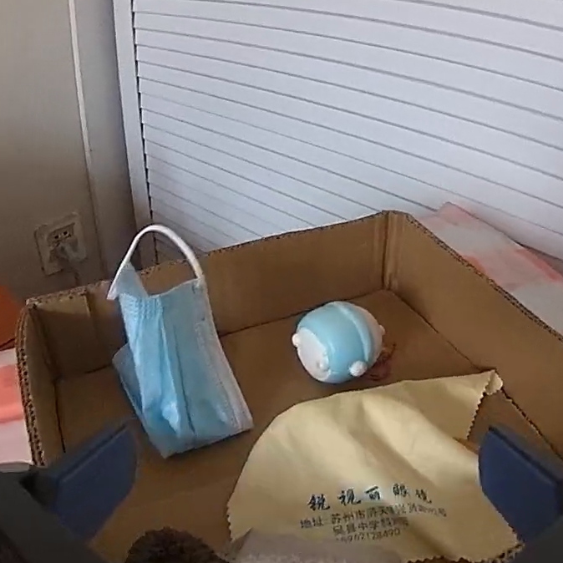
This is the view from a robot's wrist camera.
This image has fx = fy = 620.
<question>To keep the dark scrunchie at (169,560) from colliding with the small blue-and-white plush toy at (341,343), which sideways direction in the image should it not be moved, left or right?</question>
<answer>Right.</answer>
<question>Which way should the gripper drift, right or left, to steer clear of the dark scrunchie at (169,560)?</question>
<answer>Right.</answer>
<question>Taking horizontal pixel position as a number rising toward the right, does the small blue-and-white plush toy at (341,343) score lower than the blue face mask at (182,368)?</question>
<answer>No.</answer>
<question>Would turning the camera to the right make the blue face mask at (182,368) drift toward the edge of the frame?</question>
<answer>Yes.</answer>
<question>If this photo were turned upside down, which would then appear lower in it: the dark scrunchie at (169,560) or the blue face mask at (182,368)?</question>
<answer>The blue face mask.</answer>
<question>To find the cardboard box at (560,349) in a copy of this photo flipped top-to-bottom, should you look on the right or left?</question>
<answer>Right.</answer>
